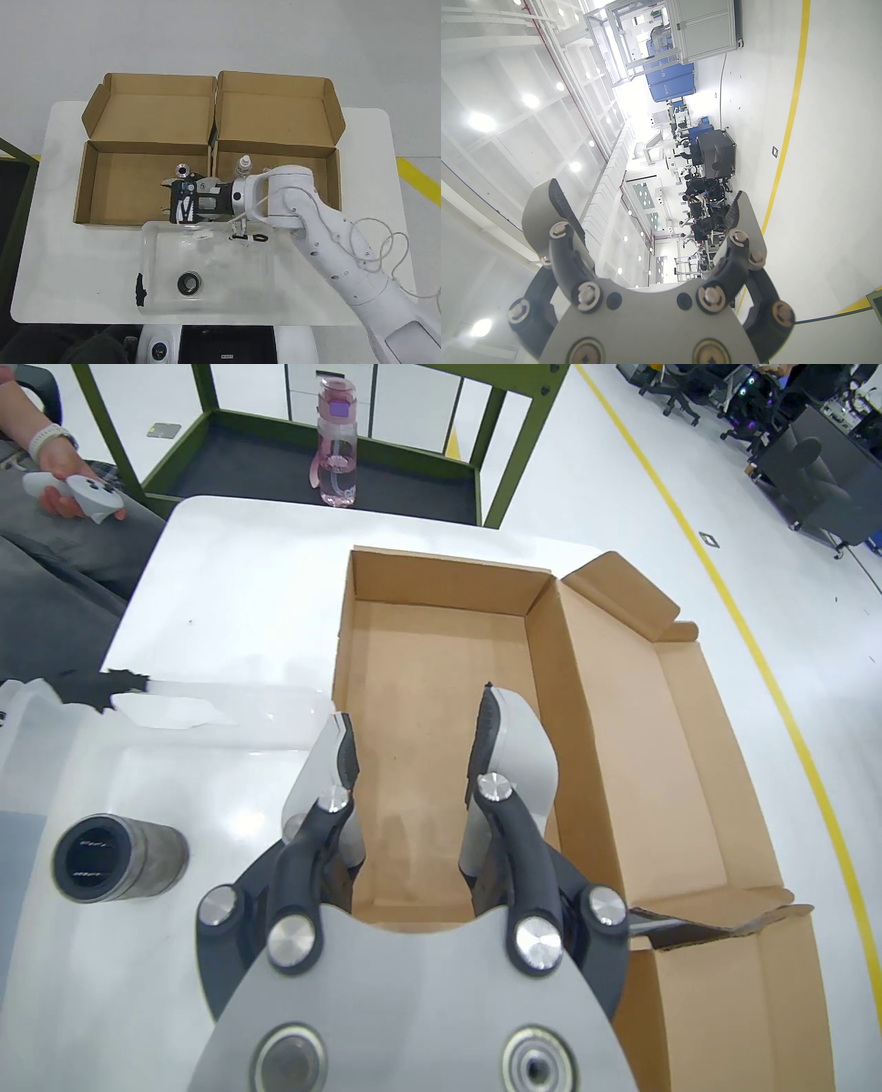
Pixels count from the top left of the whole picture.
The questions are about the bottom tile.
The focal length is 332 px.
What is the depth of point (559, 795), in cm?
30.6
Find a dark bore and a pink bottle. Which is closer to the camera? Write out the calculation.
Dark bore: at (120, 857), depth ~ 18.7 cm
Pink bottle: at (335, 445), depth ~ 61.6 cm
Comparison: 18.7 < 61.6
Closer: dark bore
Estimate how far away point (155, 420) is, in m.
1.383
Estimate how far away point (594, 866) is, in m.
0.253
